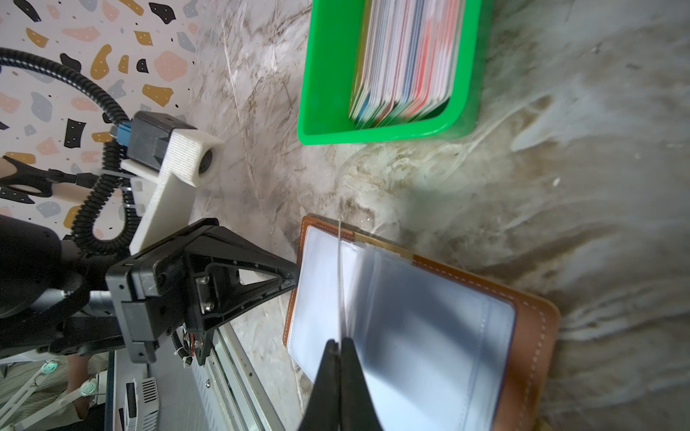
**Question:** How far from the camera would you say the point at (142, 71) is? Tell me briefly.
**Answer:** The estimated depth of the point at (142, 71) from the camera is 50.9 centimeters.

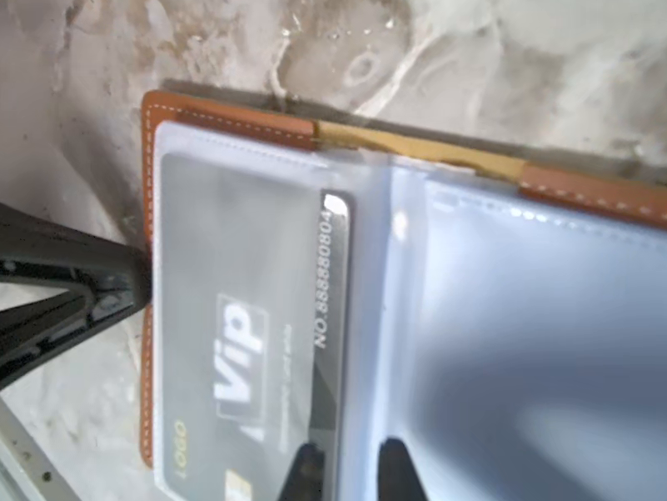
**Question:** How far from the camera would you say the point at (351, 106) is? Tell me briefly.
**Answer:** The estimated depth of the point at (351, 106) from the camera is 11.4 centimeters.

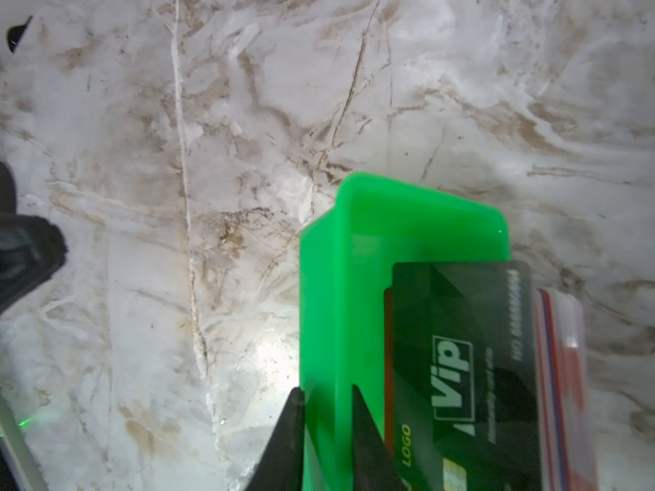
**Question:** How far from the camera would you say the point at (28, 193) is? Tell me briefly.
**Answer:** The estimated depth of the point at (28, 193) from the camera is 25.6 centimeters.

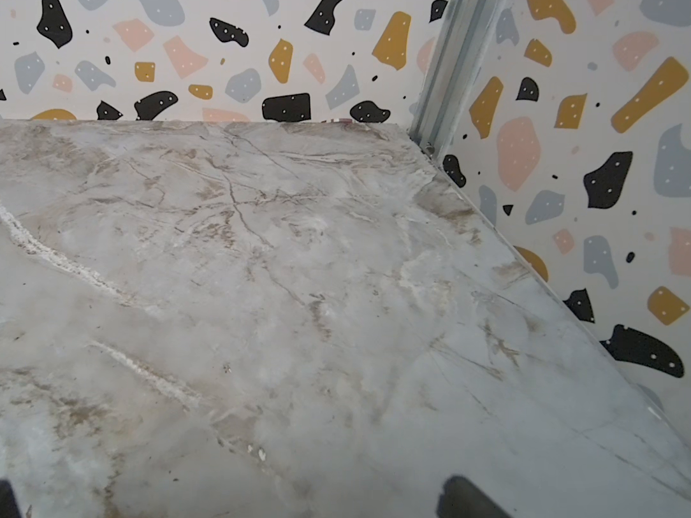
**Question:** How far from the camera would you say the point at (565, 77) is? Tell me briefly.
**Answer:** The estimated depth of the point at (565, 77) from the camera is 41.8 centimeters.

